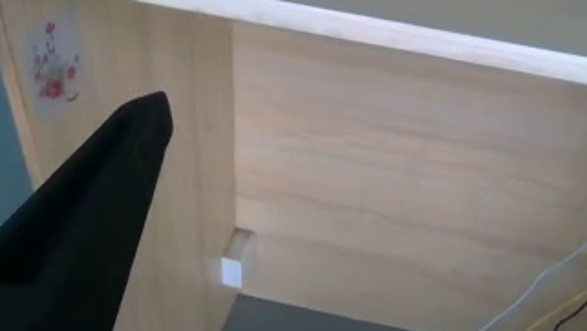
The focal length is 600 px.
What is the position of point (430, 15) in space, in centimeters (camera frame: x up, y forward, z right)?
(9.6, 36.8, 8.8)

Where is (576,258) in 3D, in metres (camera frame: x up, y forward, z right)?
(-0.161, 0.970, 0.484)

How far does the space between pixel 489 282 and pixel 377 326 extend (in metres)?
0.247

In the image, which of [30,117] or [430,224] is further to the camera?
[430,224]

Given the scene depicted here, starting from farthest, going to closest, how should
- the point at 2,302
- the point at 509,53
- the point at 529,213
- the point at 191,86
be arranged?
the point at 529,213 > the point at 191,86 > the point at 509,53 > the point at 2,302

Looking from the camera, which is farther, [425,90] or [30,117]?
[425,90]

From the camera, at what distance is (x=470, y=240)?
1009 millimetres

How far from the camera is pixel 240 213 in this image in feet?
3.653

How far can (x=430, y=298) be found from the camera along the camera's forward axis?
113.6 cm

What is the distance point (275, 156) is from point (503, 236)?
41.3 centimetres

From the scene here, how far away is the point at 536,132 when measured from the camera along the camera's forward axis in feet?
2.748

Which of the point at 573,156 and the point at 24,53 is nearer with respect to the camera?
the point at 24,53

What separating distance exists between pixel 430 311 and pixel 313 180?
384 mm

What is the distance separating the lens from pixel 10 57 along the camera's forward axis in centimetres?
49.3

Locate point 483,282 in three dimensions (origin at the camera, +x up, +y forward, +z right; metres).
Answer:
(-0.216, 1.068, 0.351)

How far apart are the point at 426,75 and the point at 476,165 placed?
177 millimetres

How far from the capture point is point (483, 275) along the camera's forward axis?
41.63 inches

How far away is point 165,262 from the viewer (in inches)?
33.84

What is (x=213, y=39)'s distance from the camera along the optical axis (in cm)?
82.0

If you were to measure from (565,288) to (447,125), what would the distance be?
409mm

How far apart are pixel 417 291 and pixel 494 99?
46.1 centimetres

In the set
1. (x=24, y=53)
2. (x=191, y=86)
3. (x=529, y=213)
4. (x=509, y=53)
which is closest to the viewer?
(x=509, y=53)

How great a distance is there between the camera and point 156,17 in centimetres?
66.2
